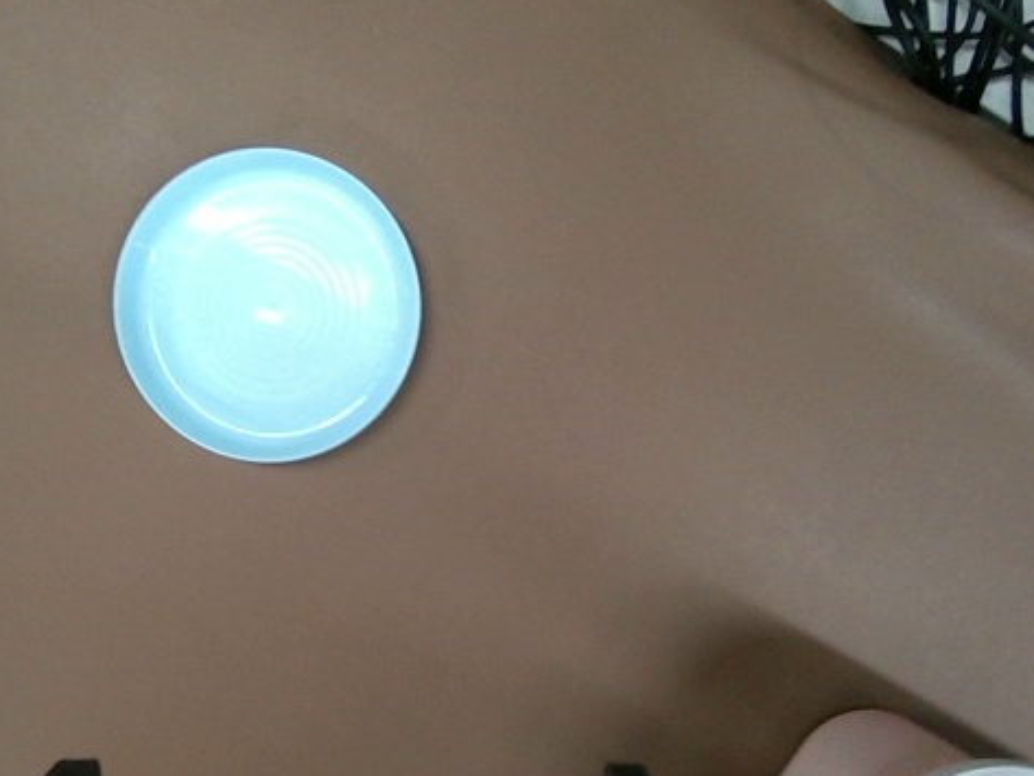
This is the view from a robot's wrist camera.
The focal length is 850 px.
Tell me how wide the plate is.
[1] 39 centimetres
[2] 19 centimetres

[2]

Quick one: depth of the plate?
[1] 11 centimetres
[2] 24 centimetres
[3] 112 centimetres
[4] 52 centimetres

[4]

